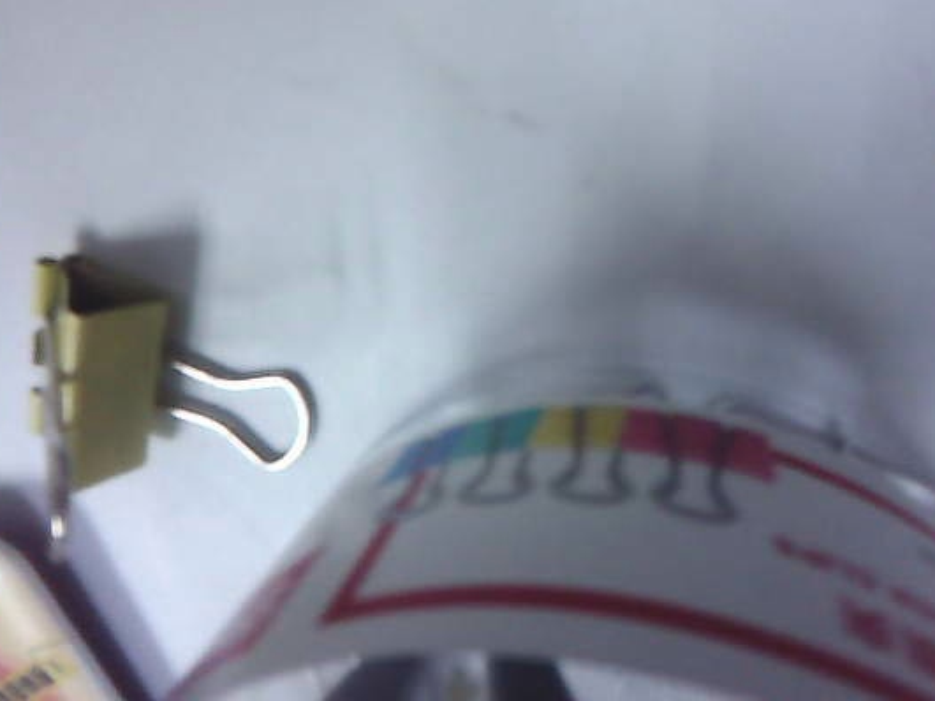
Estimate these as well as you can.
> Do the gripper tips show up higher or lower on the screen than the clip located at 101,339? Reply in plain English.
In the image, the gripper tips appear lower than the clip located at 101,339.
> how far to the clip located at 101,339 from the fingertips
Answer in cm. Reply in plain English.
The distance from the fingertips to the clip located at 101,339 is 5.3 cm.
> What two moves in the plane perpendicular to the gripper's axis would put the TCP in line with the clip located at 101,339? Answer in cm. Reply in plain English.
In gripper coordinates, pointing the fingers straight at the clip located at 101,339 calls for a shift of 4.3 cm to the left and 2.8 cm up.
